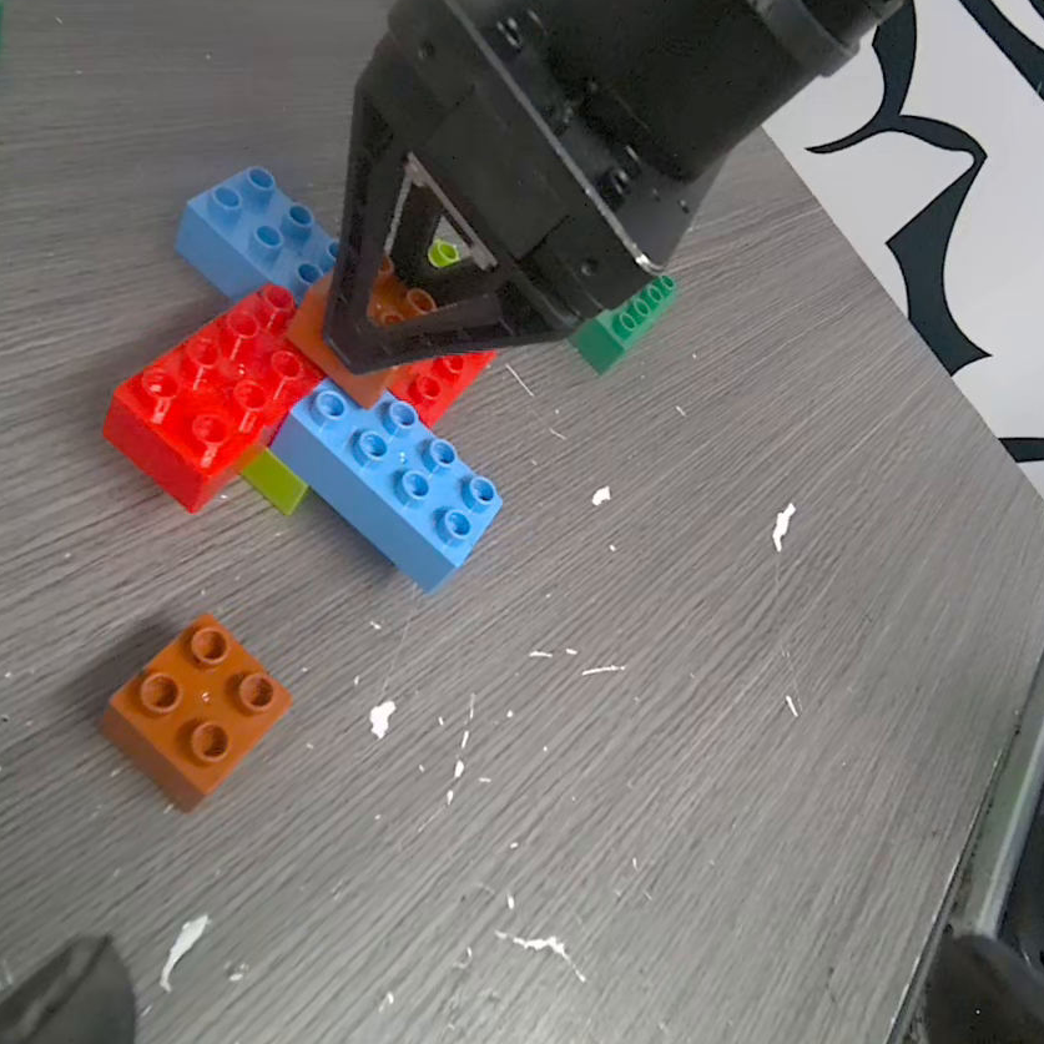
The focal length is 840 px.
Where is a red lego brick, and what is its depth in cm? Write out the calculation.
Location: (197, 412)
Opposite edges: (139, 467), (291, 321)
Apparent span = sqrt((291 - 139)**2 + (467 - 321)**2) = 211 px
Real span ~ 5.8 cm
Distance from the camera = focal length * real span / apparent span = 840 * 5.8 / 211 = 23.1 cm
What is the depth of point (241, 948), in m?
0.203
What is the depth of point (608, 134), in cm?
16.6
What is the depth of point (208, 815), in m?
0.213
